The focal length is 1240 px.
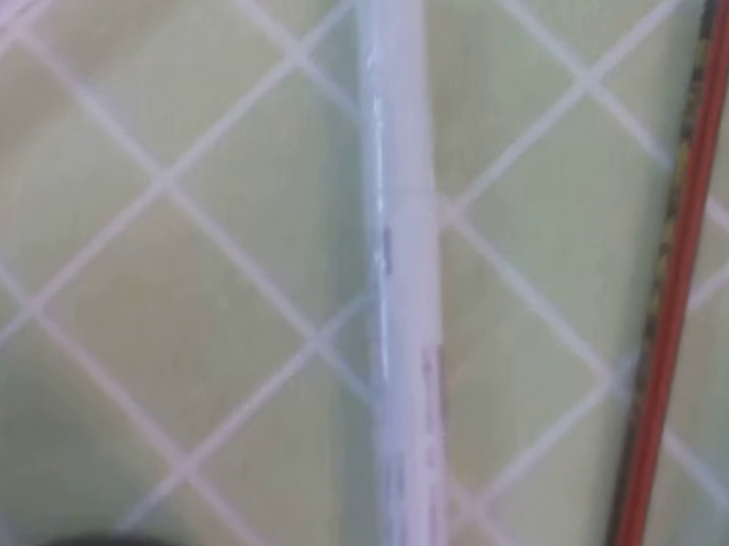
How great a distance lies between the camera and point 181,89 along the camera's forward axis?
10.56 inches

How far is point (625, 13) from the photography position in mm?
251

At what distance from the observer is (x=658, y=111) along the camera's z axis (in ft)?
0.820

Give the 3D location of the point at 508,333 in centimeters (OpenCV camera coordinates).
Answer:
(3.0, 1.3, 25.6)

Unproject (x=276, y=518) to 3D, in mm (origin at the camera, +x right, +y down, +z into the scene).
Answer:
(-19, 52, 266)

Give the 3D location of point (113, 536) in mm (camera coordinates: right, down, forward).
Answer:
(-53, 56, 272)

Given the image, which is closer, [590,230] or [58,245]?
[590,230]

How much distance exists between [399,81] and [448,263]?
4.0 cm

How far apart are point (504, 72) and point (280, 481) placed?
9.8 centimetres

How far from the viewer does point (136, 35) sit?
0.885 ft

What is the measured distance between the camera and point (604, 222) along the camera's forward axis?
0.252 metres

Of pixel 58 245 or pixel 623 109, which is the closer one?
pixel 623 109

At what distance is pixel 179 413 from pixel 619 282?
0.320 feet

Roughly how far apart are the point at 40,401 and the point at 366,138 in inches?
3.65

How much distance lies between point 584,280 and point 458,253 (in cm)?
2.6

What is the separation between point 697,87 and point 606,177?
0.084 feet

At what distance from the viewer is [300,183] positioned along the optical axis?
0.264m

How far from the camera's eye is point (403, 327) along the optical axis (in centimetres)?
24.9

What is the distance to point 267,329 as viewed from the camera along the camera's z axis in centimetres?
26.6

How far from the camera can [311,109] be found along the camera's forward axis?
263mm
